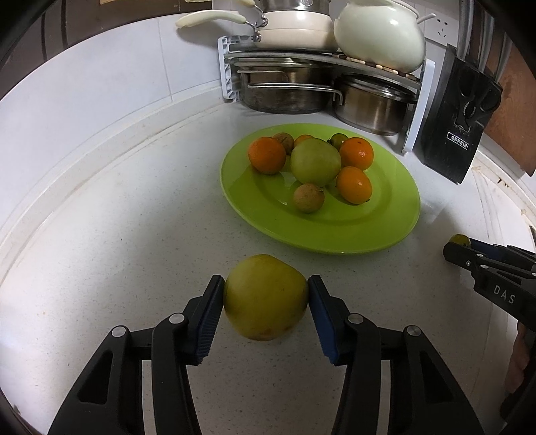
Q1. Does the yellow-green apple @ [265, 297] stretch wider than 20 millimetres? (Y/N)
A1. Y

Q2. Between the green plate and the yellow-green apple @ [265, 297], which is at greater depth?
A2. the green plate

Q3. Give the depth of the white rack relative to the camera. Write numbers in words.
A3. three hundred forty-one millimetres

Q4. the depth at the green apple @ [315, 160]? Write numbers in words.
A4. one hundred seventy-four millimetres

